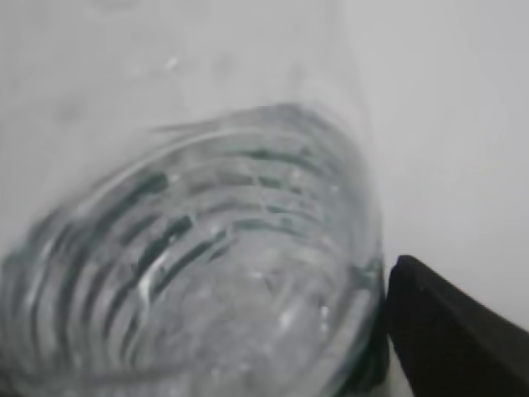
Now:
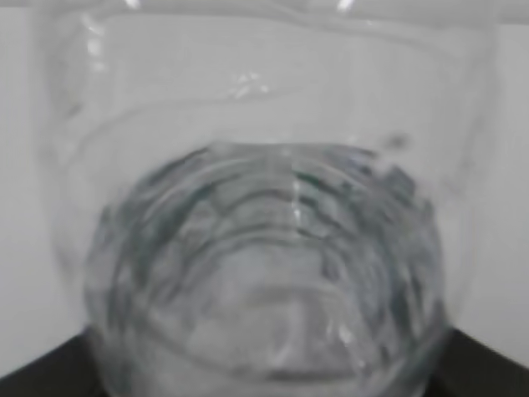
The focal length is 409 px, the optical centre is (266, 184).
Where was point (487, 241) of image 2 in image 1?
out of view
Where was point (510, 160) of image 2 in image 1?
out of view
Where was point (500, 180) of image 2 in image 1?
out of view
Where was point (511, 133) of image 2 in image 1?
out of view
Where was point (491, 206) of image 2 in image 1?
out of view
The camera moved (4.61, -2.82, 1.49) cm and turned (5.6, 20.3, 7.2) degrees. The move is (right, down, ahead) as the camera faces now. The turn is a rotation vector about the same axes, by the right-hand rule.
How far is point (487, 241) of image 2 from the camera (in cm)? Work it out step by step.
Same point in image 1: out of view, so can't triangulate
Depth ≈ 18.7 cm
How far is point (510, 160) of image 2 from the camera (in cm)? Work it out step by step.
Same point in image 1: out of view, so can't triangulate
Depth ≈ 22.6 cm
